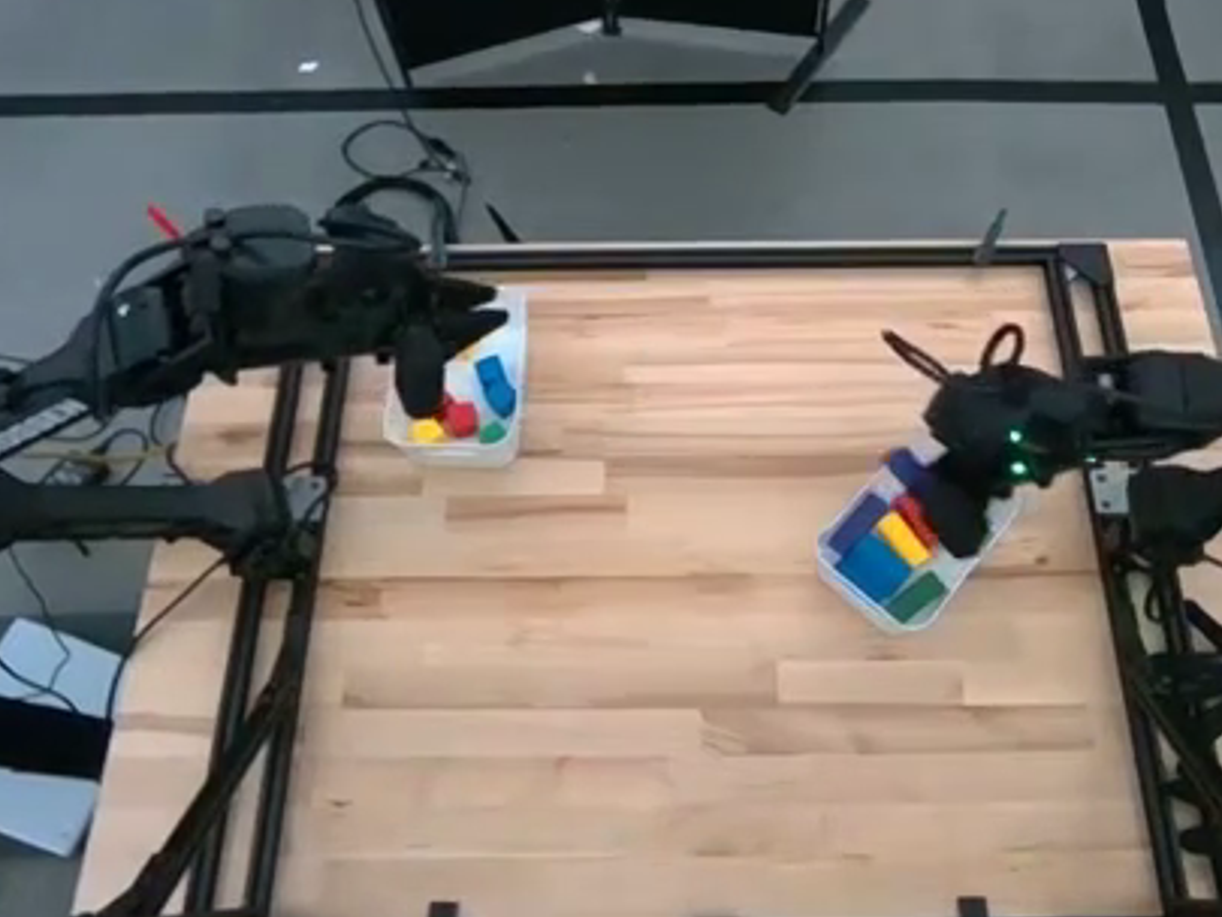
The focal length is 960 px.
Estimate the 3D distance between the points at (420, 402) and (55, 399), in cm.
24.0
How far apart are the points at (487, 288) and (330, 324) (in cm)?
13.5
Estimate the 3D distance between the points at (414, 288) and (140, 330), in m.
0.196
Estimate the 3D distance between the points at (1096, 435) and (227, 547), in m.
0.772
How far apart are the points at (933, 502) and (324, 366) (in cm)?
48.9
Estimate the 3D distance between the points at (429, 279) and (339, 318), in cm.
8.8
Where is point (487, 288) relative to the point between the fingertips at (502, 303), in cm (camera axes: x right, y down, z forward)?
-1.3, -1.2, 0.2
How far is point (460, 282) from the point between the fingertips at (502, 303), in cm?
3.7
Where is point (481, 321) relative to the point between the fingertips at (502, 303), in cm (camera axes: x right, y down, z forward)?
-1.0, 1.7, -3.3
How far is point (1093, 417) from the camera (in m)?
0.721
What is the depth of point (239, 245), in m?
0.612
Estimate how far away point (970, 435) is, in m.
0.799
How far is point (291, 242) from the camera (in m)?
0.624
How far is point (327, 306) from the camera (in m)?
0.688
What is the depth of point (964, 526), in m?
0.790
